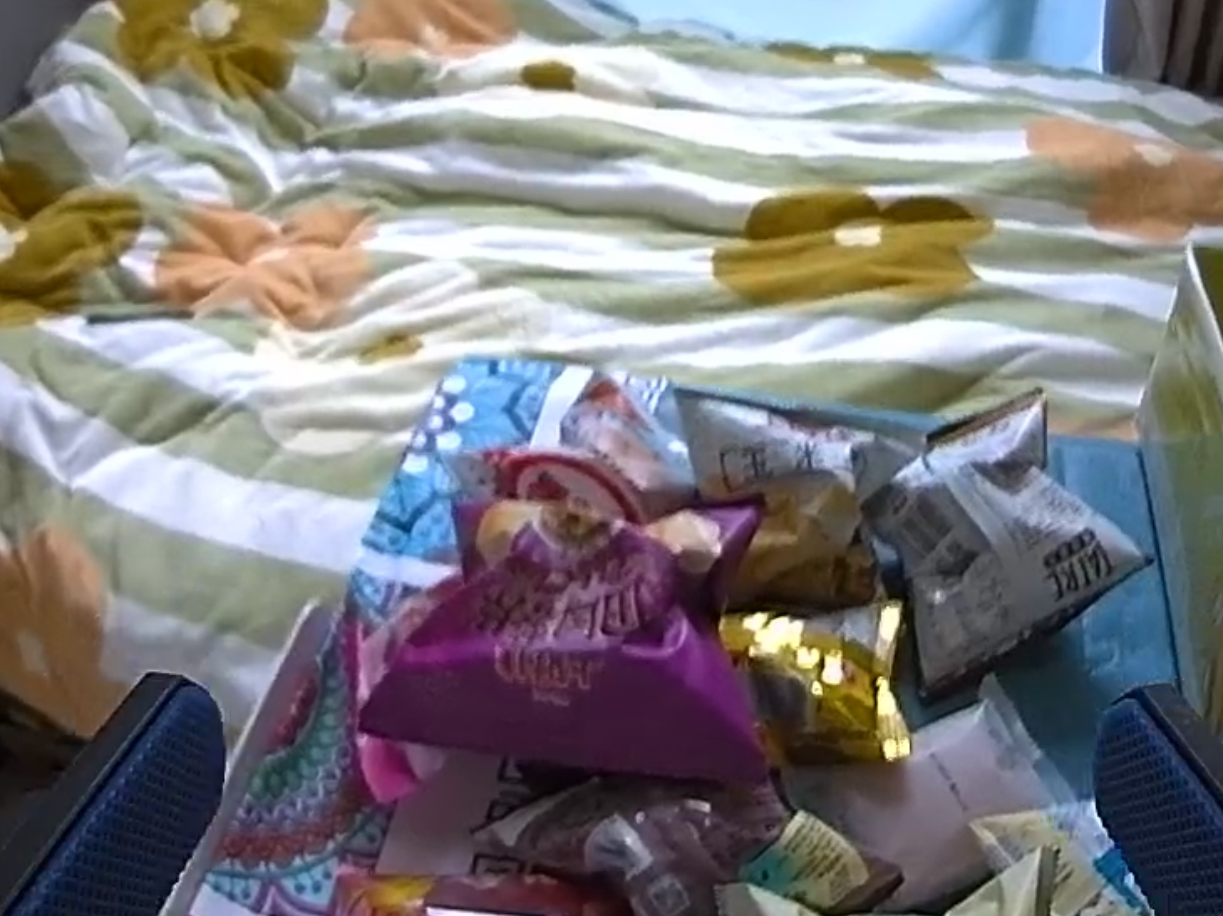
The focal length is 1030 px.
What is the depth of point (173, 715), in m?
0.10
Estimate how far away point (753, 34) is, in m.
1.63
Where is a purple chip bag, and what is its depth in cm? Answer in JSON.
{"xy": [567, 650], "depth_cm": 35.1}
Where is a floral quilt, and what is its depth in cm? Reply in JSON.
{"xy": [82, 407], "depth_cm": 87.2}
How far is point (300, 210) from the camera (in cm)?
118.0
